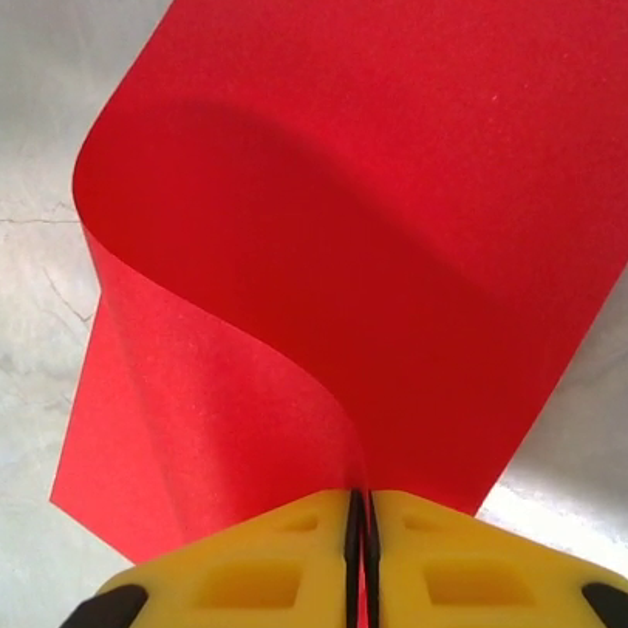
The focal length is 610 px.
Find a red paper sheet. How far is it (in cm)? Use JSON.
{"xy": [384, 158], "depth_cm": 10.6}
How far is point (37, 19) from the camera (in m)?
0.130
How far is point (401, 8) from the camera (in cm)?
10.0
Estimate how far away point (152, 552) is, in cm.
14.7
